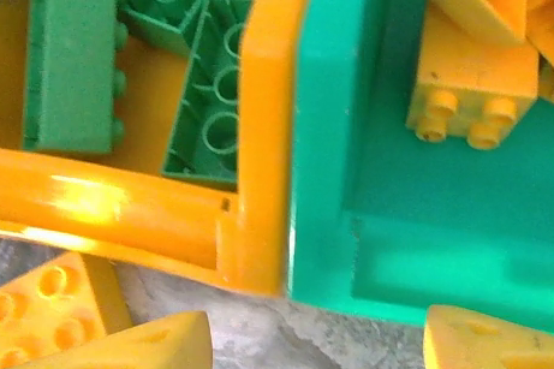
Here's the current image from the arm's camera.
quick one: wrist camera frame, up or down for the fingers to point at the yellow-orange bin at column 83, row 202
up
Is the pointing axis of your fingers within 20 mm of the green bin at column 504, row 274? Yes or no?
no
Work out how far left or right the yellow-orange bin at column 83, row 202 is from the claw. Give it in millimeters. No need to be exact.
58 to the left
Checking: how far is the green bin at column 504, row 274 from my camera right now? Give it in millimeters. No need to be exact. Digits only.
99
